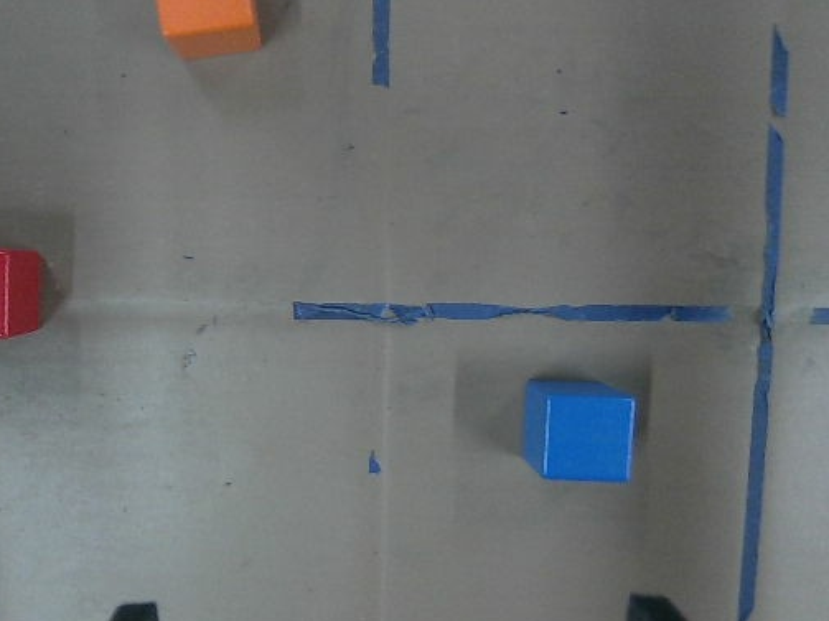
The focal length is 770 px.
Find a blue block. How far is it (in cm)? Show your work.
Location: (579, 422)
Opposite edges: (524, 428), (633, 433)
Apparent size = sqrt((633 - 524)**2 + (433 - 428)**2) = 109 px
True size ~ 6.3 cm
Distance = focal length * true size / apparent size = 770 * 6.3 / 109 = 44.5 cm
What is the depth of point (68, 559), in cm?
49.0
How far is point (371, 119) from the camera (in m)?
0.458
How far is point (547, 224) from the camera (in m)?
0.464
